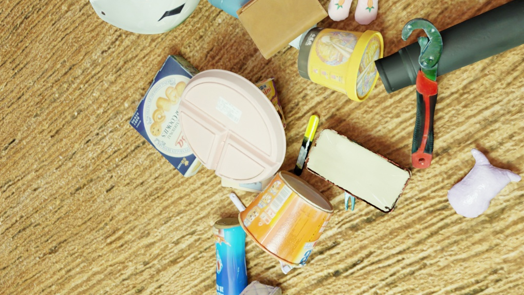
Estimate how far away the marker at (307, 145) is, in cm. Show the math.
Edges: (316, 114), (296, 174)
Physical size parallel to the image plane ≈ 11.9 cm
Size in pixels = √((316 − 296)² + (174 − 114)²) = 63 px
Focal length ≈ 480 px
Distance = focal length × physical size ÷ size in pixels = 480 × 11.9 ÷ 63 = 90.7 cm
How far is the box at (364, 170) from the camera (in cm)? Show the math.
Edges: (312, 146), (401, 194)
Physical size parallel to the image plane ≈ 17.4 cm
Size in pixels = √((401 − 312)² + (194 − 146)²) = 101 px
Distance = focal length × physical size ÷ size in pixels = 480 × 17.4 ÷ 101 = 82.7 cm
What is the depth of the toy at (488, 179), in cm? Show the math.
Edges: (489, 160), (457, 212)
Physical size parallel to the image plane ≈ 9.9 cm
Size in pixels = √((489 − 457)² + (212 − 160)²) = 61 px
Distance = focal length × physical size ÷ size in pixels = 480 × 9.9 ÷ 61 = 77.9 cm
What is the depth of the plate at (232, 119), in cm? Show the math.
Edges: (233, 72), (233, 181)
Physical size parallel to the image plane ≈ 19.6 cm
Size in pixels = 181 − 72 = 109 px
Distance = focal length × physical size ÷ size in pixels = 480 × 19.6 ÷ 109 = 86.3 cm
